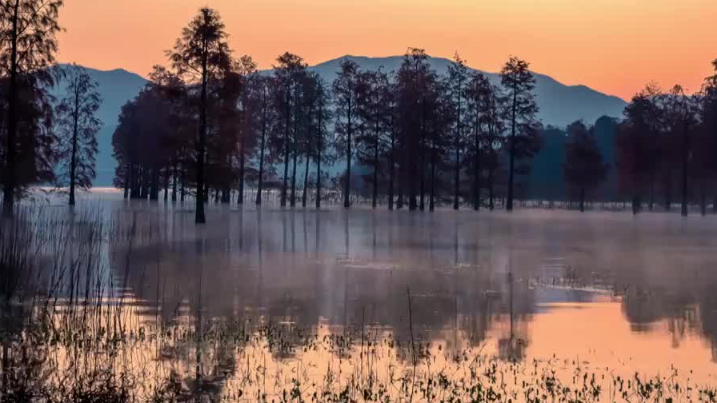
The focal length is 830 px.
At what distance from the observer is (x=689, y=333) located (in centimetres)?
1576

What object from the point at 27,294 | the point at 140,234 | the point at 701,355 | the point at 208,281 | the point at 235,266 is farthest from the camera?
the point at 140,234

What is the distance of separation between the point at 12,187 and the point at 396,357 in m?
37.2

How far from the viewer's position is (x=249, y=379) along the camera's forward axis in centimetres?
1083

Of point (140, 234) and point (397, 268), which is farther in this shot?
point (140, 234)

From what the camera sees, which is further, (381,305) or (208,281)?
(208,281)

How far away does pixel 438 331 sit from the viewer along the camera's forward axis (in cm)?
1504

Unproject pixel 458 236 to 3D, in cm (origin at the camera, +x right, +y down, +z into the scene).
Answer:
(529, 184, 4383)

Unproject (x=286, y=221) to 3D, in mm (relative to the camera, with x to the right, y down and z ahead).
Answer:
(-5233, 1475, 59459)

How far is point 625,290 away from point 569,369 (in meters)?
10.6

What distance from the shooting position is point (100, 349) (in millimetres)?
12534

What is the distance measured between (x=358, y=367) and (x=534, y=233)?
37.2 m

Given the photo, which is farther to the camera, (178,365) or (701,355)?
(701,355)

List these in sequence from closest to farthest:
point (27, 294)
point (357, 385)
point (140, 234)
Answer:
point (357, 385), point (27, 294), point (140, 234)

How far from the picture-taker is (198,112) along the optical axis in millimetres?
58138

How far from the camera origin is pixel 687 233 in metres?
51.1

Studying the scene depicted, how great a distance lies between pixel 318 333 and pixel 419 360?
265 centimetres

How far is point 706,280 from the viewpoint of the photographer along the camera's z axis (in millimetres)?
24861

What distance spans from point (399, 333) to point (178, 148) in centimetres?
4511

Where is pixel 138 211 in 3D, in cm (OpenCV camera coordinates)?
(-1739, 80, 6480)

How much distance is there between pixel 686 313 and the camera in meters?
18.4

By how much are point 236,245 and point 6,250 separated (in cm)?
1498

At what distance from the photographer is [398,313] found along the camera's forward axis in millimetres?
17139
